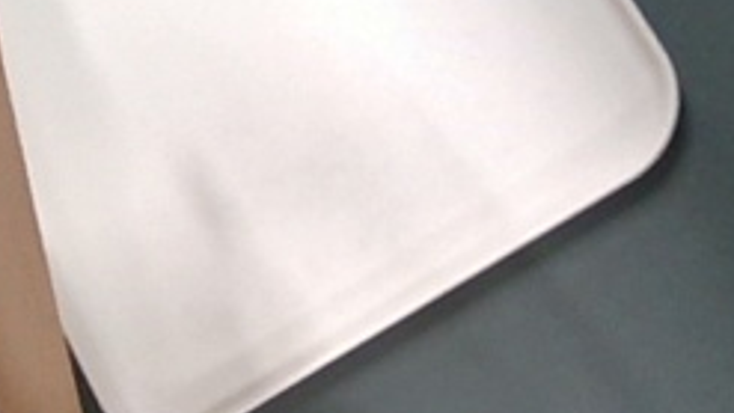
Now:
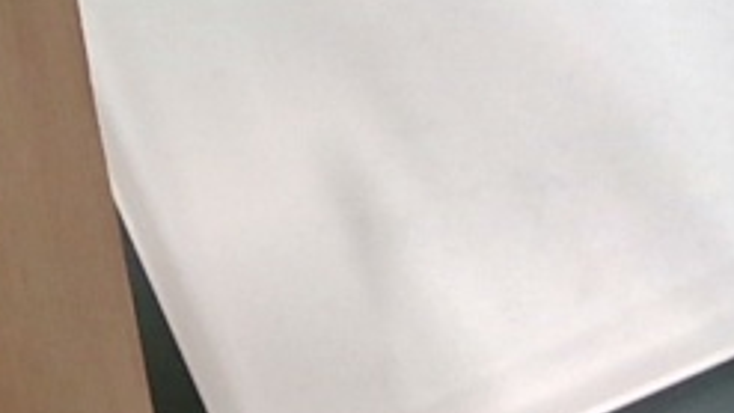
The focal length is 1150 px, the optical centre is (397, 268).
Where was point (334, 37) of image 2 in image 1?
[168, 72]
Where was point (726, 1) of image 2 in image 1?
[448, 24]
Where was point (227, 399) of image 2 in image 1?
[100, 357]
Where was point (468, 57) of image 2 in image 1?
[268, 79]
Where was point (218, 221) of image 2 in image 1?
[86, 219]
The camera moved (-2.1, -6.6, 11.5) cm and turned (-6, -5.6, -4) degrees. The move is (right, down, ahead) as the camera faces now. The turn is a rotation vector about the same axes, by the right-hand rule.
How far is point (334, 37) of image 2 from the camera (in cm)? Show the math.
Match in image 1: (168, 72)
Lens distortion: small
Corrected for the turn = (168, 72) rotated by (6, 5.6, 4) degrees = (297, -63)
Disparity in y = -63 - 37 = -100 px
Pixels from centre = -63 - 268 = -331 px
Depth = (focal length · move down - pixels from centre · move ahead) / disparity = (1150 · (-6.6) - (-331) · 11.5) / (-100) = (-7590 - (-3806.5)) / (-100) = -3783.5 / (-100) = 37.8 cm
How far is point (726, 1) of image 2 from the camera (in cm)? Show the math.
Match in image 1: (448, 24)
Lens distortion: small
Corrected for the turn = (448, 24) rotated by (6, 5.6, 4) degrees = (587, -100)
Disparity in x = 587 - 726 = -139 px
Pixels from centre = 587 - 397 = 190 px
Depth = (focal length · move right - pixels from centre · move ahead) / disparity = (1150 · (-2.1) - 190 · 11.5) / (-139) = (-2415 - 2185) / (-139) = -4600 / (-139) = 33.1 cm
